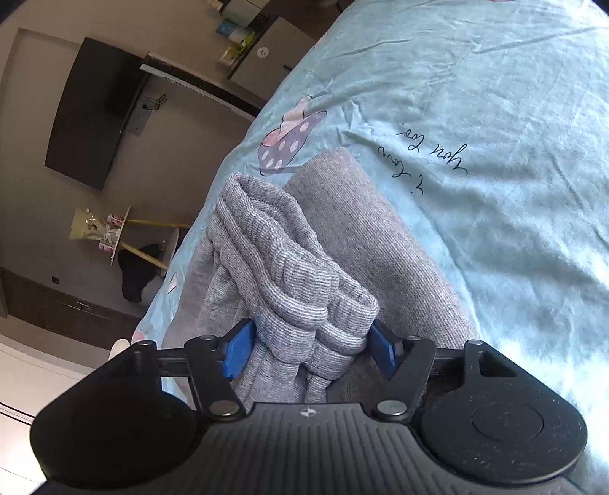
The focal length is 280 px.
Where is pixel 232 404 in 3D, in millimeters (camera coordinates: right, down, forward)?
(-18, 33, 58)

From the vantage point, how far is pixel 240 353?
107 millimetres

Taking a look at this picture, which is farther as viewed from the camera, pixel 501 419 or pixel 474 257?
pixel 474 257

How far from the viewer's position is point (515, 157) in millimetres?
128

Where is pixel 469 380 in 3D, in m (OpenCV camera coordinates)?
(0.042, 0.032, 0.062)

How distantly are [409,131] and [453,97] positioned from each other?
0.047 meters

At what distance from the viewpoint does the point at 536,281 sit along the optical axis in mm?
109

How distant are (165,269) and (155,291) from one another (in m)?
0.252

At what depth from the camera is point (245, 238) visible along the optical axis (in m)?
0.141

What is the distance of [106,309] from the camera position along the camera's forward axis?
2.401 m

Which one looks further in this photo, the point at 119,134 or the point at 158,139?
the point at 158,139

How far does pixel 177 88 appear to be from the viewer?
1.367m

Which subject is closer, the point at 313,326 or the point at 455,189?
the point at 313,326

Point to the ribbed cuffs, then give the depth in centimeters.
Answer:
[293, 277], 11.5 centimeters

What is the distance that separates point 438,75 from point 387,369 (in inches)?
9.06

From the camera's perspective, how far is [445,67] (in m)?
0.182

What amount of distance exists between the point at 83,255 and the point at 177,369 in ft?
8.739

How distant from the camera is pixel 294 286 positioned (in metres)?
0.116
